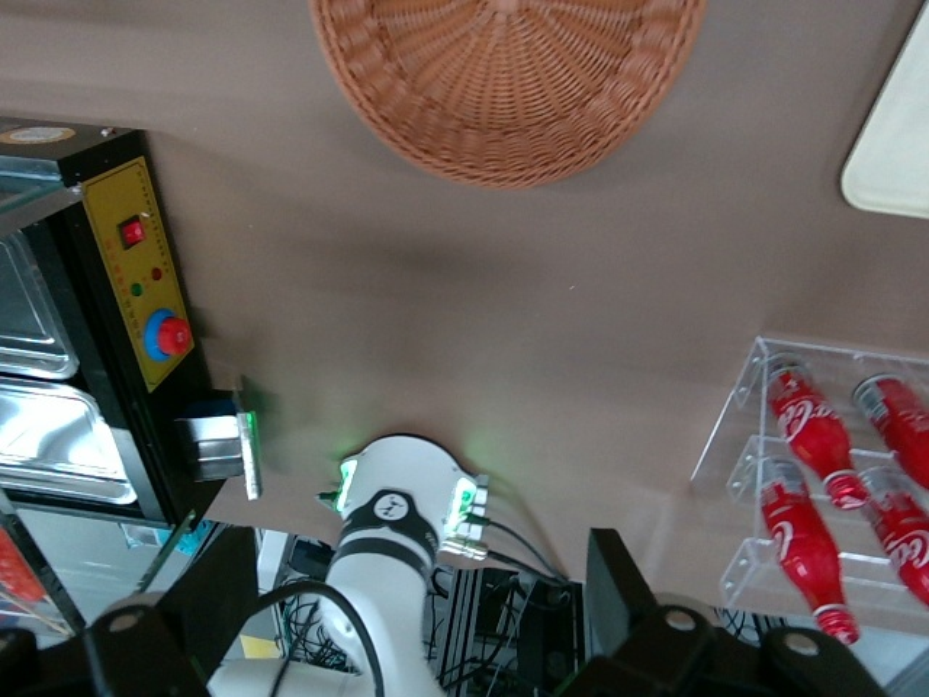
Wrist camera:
[request] gripper pushed 80 cm where it points... still short of the round reddish-brown basket seen at (495, 93)?
[reply] no
[request] Where does the round reddish-brown basket seen at (495, 93) sit, left or right, with respect to the gripper?
[reply] right
